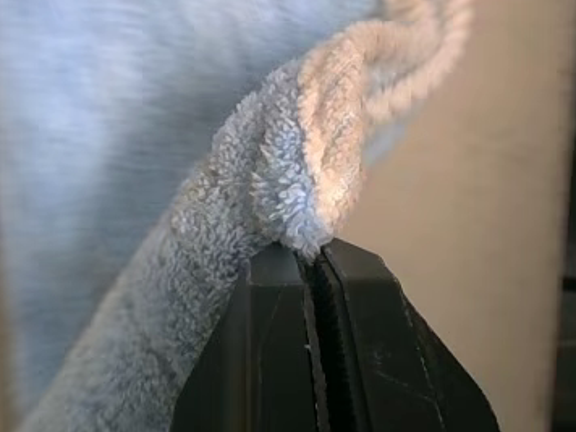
Query: Could you estimate how far the spot at (440, 2) is from the camera, in cm? Just the number.
Result: 15.2
Query: Could you estimate how far the spot at (368, 12) is from the camera, in cm? Just the number.
Result: 14.8
Query: Could you estimate how far the spot at (397, 102) is from the camera, in cm? Just the number.
Result: 14.2
Query: Could you estimate how far the spot at (243, 410) is from the camera, in cm? Just the number.
Result: 6.3
